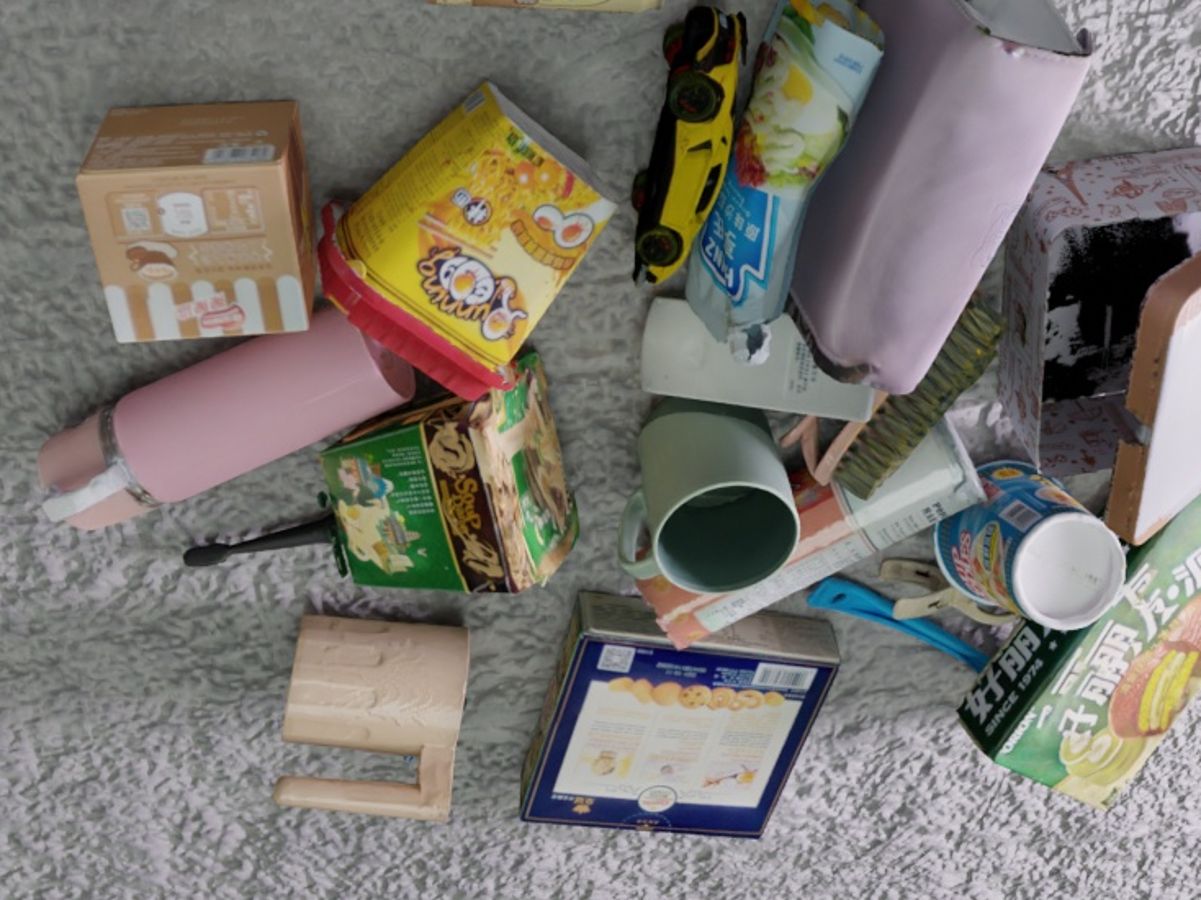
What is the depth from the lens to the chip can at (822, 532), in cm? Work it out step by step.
Opposite edges: (648, 606), (965, 448)
Actual size parallel to the image plane: about 22.0 cm
Size in the image = sqrt((965 - 648)^2 + (606 - 448)^2) = 354 px
Focal length: about 1500 px
Distance from the camera = focal length * actual size / size in the image = 1500 * 22.0 / 354 = 93.2 cm
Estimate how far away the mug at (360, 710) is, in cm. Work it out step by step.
Opposite edges: (383, 621), (362, 814)
Actual size parallel to the image plane: about 12.0 cm
Size in the image = sqrt((383 - 362)^2 + (814 - 621)^2) = 194 px
Distance from the camera = focal length * actual size / size in the image = 1500 * 12.0 / 194 = 92.8 cm
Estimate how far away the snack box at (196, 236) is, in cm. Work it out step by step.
Opposite edges: (192, 104), (192, 340)
Actual size parallel to the image plane: about 11.7 cm
Size in the image = 340 - 104 = 236 px
Distance from the camera = focal length * actual size / size in the image = 1500 * 11.7 / 236 = 74.4 cm
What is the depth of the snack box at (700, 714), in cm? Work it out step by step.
Opposite edges: (542, 712), (820, 712)
Actual size parallel to the image plane: about 19.0 cm
Size in the image = 820 - 542 = 278 px
Distance from the camera = focal length * actual size / size in the image = 1500 * 19.0 / 278 = 102.5 cm
